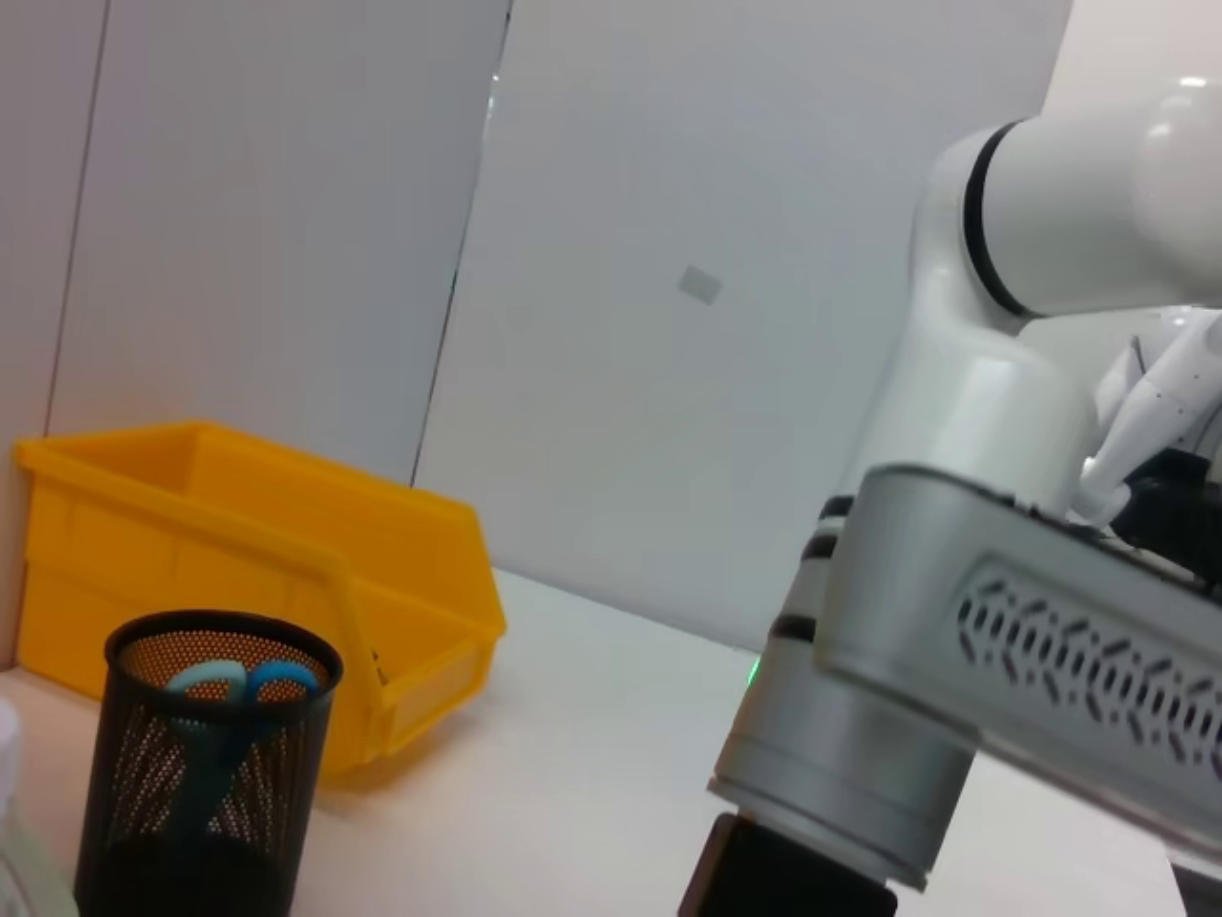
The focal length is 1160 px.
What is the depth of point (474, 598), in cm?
64.0
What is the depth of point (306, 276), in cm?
74.5
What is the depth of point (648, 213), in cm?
88.3
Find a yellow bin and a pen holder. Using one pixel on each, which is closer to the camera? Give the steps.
Yellow bin: at (197, 514), depth ≈ 53.3 cm
Pen holder: at (205, 768), depth ≈ 39.7 cm
Compare the depths: 39.7 < 53.3
Closer to the camera: pen holder
